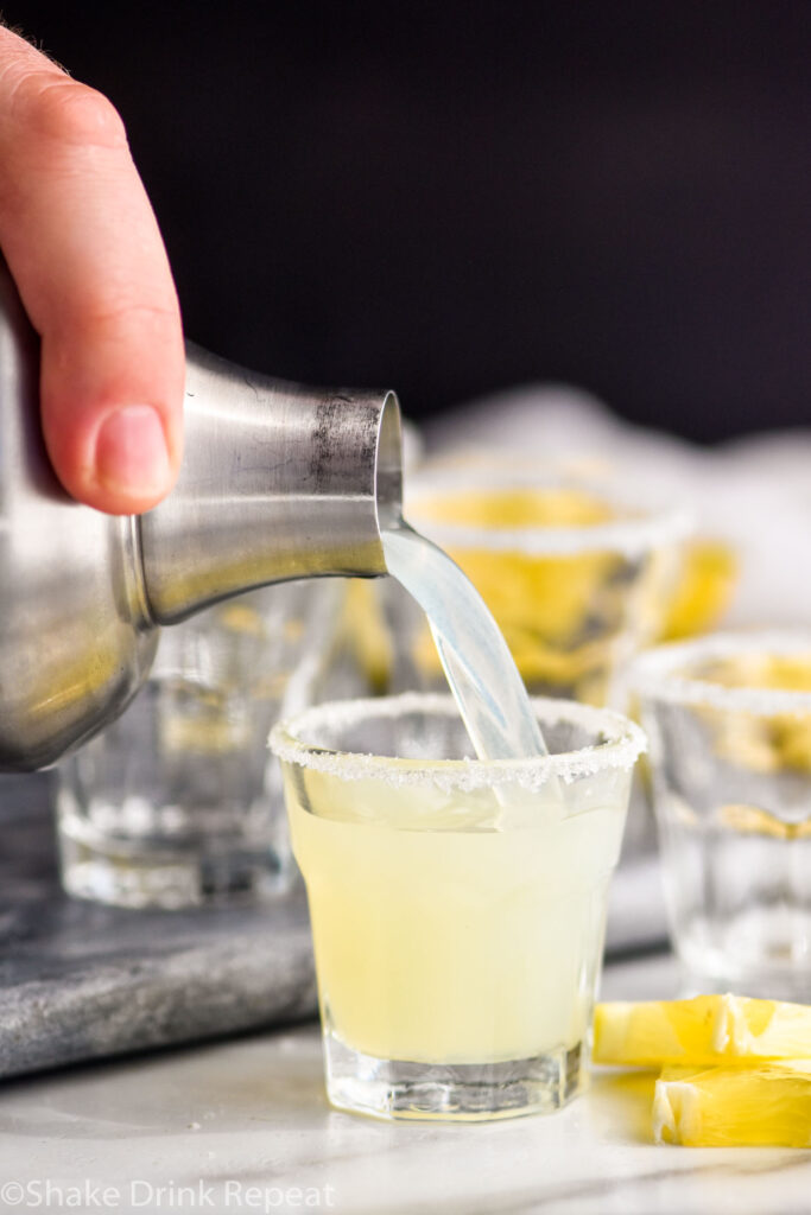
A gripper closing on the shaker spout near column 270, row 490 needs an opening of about 37 millimeters.
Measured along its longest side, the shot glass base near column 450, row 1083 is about 37 millimeters.
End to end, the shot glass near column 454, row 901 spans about 61 millimeters.
